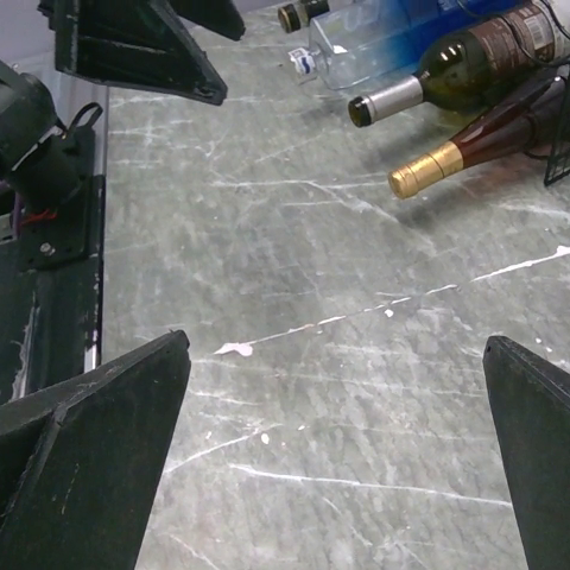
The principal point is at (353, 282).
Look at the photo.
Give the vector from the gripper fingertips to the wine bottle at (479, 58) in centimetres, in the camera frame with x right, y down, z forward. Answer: (12.4, -23.0, 33.5)
